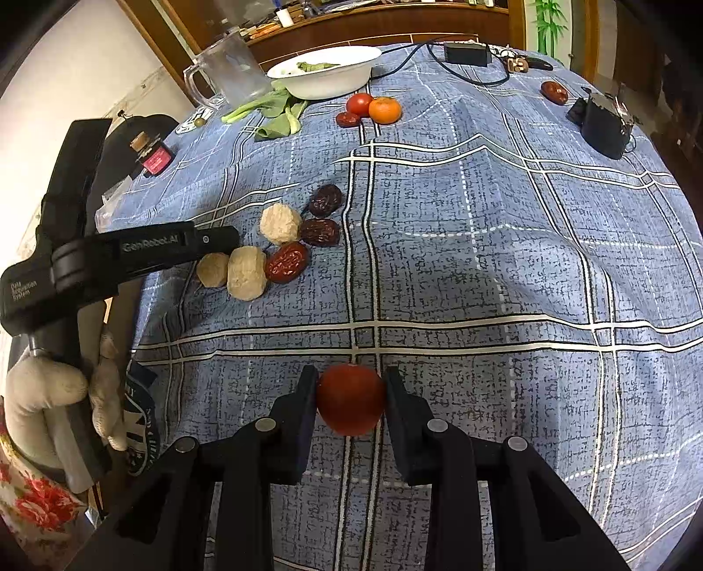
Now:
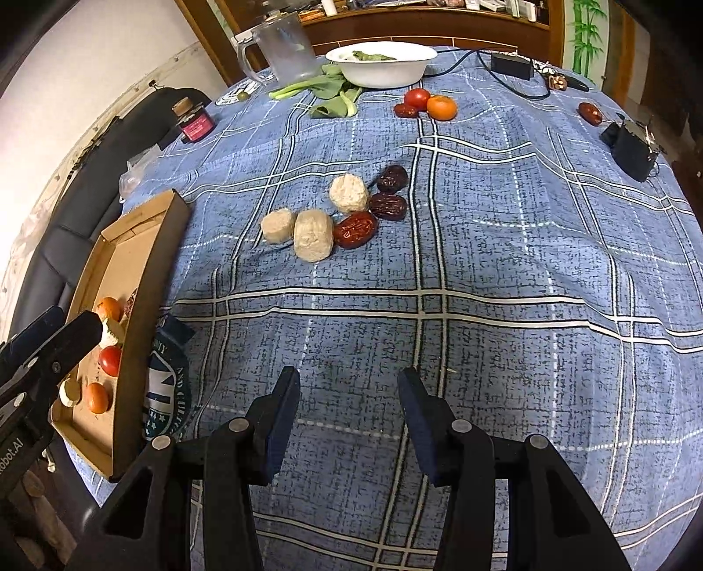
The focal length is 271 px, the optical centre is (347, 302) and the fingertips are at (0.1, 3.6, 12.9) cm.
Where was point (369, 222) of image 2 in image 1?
[298, 254]
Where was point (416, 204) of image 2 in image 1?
[349, 225]
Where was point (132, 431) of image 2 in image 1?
[118, 467]
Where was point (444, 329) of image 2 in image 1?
[378, 365]
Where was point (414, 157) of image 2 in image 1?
[349, 171]
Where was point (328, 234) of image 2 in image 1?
[258, 272]
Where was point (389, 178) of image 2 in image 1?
[320, 201]
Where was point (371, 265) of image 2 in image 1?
[304, 298]
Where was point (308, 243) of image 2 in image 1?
[239, 285]
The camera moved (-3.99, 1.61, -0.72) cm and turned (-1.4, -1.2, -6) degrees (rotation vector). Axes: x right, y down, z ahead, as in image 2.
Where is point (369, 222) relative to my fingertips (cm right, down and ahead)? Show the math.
In image 1: (298, 254)
Lens distortion: small
With the camera's turn undone = (298, 254) rotated by (1.4, 1.2, 6) degrees = (309, 243)
Parallax in x = 309 - 369 = -60 px
Pixels from centre = 309 - 347 = -38 px
Depth = (focal length * move right - pixels from centre * move ahead) / parallax = (271 * (-3.99) - (-38) * (-0.72)) / (-60) = (-1081.29 - 27.36) / (-60) = -1108.65 / (-60) = 18.5 cm
Right of the camera ≈ 1.6 cm
Down from the camera ≈ -5.7 cm
Offset = (right, down, depth) - fingertips = (1.6, -5.7, 18.5) - (0.1, 3.6, 12.9) = (1.5, -9.3, 5.6) cm
Would the fingertips close on that exact spot? no
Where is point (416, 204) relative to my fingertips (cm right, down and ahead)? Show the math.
In image 1: (349, 225)
Lens distortion: too large to triangulate
Depth by eye ≈ 18.7 cm
Right of the camera ≈ 5.2 cm
Down from the camera ≈ -7.3 cm
Offset = (right, down, depth) - fingertips = (5.2, -7.3, 18.7) - (0.1, 3.6, 12.9) = (5.1, -10.9, 5.8) cm
Would the fingertips close on that exact spot? no
